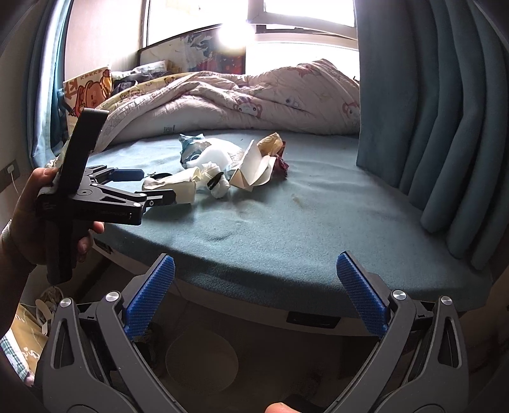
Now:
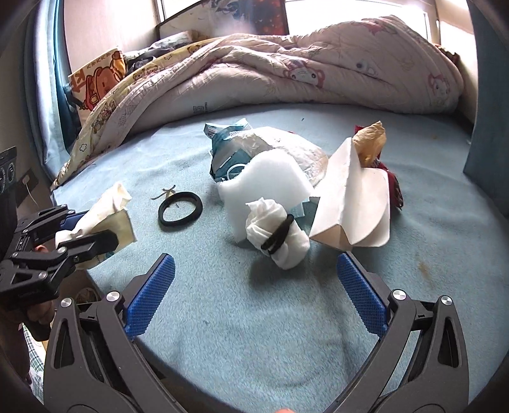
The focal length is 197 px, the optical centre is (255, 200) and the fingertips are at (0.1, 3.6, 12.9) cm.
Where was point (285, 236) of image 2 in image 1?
[218, 180]
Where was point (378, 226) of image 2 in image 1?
[263, 176]
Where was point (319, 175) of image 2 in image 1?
[238, 160]
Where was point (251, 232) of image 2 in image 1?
[204, 175]
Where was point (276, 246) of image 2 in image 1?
[214, 184]
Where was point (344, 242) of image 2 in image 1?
[245, 184]
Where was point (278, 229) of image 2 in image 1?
[215, 175]
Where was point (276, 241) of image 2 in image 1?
[214, 181]
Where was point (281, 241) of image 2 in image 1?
[216, 182]
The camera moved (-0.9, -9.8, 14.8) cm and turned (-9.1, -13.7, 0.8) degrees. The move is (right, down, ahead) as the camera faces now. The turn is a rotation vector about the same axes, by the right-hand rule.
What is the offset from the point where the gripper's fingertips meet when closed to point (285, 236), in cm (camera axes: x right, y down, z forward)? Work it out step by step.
In image 1: (218, 180)
Lens distortion: small
With the camera's turn undone = (218, 180) rotated by (9.1, 13.7, -0.8) degrees = (265, 148)
Shift in y = 148 - 236 = -88 px
Pixels from centre = 148 - 200 = -52 px
Depth = (focal length * move down - pixels from centre * move ahead) / shift = (197 * (-9.8) - (-52) * 14.8) / (-88) = (-1930.6 - (-769.6)) / (-88) = -1161 / (-88) = 13.2 cm
Right of the camera = (x - centre x) * depth / focal length = (285 - 255) * 13.2 / 197 = 2.0 cm
Down from the camera = (y - centre y) * depth / focal length = (236 - 200) * 13.2 / 197 = 2.4 cm
From the fingertips = (right, down, depth) - fingertips = (2.0, 2.4, 13.2) - (0.1, 3.6, 12.9) = (1.9, -1.2, 0.3) cm
Is that point where the fingertips would close? maybe
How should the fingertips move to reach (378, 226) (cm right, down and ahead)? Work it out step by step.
In image 1: (263, 176)
Lens distortion: significant, but it mostly cancels in the depth
With the camera's turn undone = (263, 176) rotated by (9.1, 13.7, -0.8) degrees = (312, 141)
Shift in y = 141 - 226 = -85 px
Pixels from centre = 141 - 200 = -59 px
Depth = (focal length * move down - pixels from centre * move ahead) / shift = (197 * (-9.8) - (-59) * 14.8) / (-85) = (-1930.6 - (-873.2)) / (-85) = -1057.4 / (-85) = 12.4 cm
Right of the camera ≈ 9.1 cm
Down from the camera ≈ 1.9 cm
From the fingertips = (right, down, depth) - fingertips = (9.1, 1.9, 12.4) - (0.1, 3.6, 12.9) = (9.0, -1.7, -0.5) cm
Is that point where the fingertips would close? no
